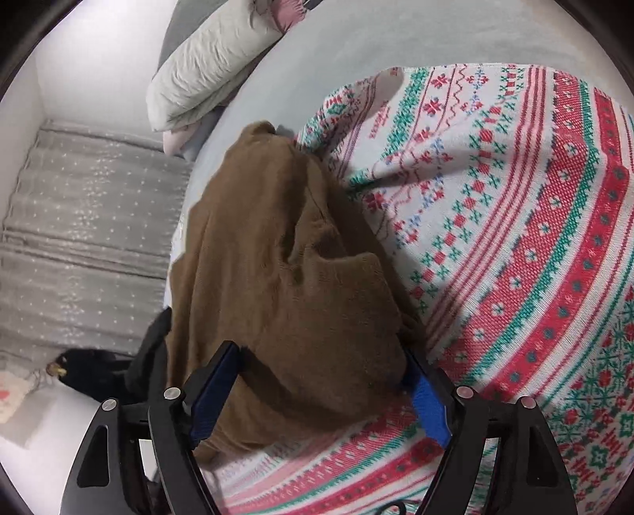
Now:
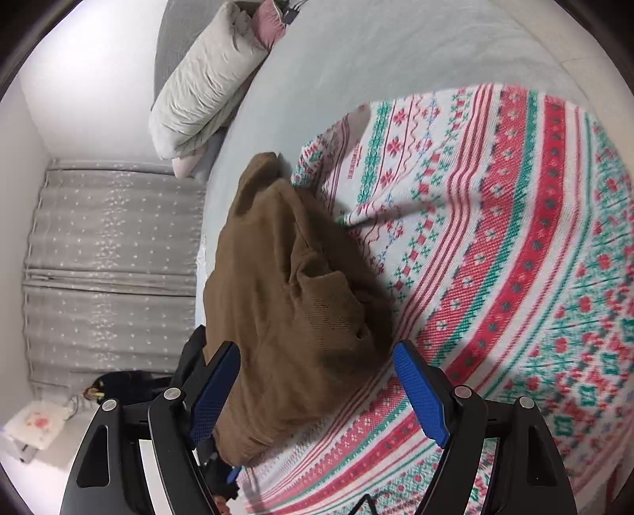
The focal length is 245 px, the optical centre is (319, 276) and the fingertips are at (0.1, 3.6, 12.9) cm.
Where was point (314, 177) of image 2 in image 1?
[326, 137]
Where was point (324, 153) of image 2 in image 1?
[346, 108]
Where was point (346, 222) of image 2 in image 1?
[367, 175]
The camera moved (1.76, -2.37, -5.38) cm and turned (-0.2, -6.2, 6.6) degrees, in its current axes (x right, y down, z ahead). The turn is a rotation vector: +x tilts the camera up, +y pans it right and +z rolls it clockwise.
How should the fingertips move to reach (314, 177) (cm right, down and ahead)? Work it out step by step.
Match in image 1: (326, 137)
Lens distortion: too large to triangulate
Depth by eye ≈ 24.9 cm
Right of the camera ≈ -0.5 cm
Down from the camera ≈ -10.6 cm
Offset = (right, down, depth) - fingertips = (-0.5, -10.6, 24.9) - (0.1, 3.6, 12.9) = (-0.6, -14.2, 12.0) cm
If I closed now, would that point be between the fingertips? no
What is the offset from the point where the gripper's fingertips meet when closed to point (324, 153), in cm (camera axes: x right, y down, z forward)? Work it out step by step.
Match in image 1: (346, 108)
Lens distortion: too large to triangulate
Depth by eye ≈ 23.2 cm
Right of the camera ≈ 0.5 cm
Down from the camera ≈ -12.7 cm
Offset = (right, down, depth) - fingertips = (0.5, -12.7, 23.2) - (0.1, 3.6, 12.9) = (0.4, -16.3, 10.3) cm
If I closed now, would that point be between the fingertips? no
